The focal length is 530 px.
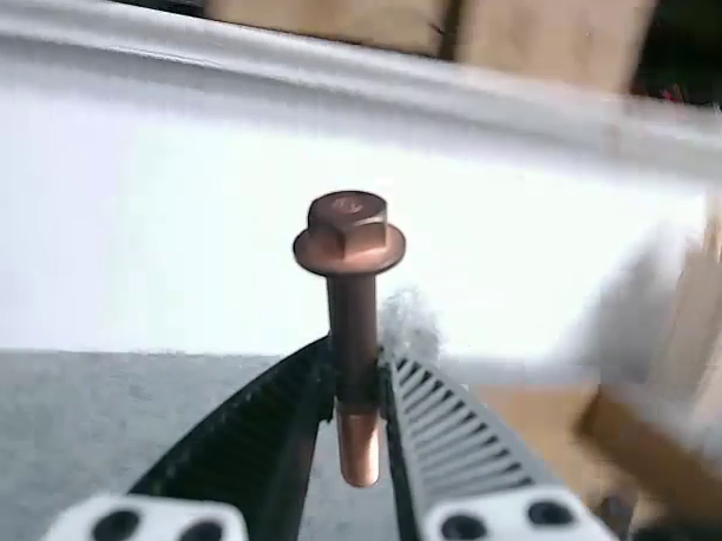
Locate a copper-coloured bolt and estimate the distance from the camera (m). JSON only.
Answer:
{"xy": [352, 277], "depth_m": 0.106}

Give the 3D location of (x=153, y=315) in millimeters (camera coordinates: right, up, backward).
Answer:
(-176, -38, -450)

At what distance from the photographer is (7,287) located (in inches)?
16.00

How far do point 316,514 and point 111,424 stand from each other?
0.518 ft

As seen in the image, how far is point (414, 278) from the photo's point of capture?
52.8cm

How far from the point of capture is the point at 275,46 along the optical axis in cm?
39.6

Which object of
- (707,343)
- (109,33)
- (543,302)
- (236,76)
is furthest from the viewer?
(543,302)

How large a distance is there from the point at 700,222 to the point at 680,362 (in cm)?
20.7

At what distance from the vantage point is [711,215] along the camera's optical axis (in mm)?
588

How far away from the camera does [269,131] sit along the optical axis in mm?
438

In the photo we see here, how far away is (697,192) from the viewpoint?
0.631m

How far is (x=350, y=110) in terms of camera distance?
0.459 metres

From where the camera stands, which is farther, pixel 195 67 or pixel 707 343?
pixel 707 343

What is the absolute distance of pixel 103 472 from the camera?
12.54 inches

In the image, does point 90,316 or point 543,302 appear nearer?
point 90,316

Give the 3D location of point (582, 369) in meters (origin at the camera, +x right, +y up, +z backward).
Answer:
(0.258, -0.116, -0.625)

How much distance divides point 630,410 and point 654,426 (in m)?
0.021

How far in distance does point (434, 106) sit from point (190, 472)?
0.443 m
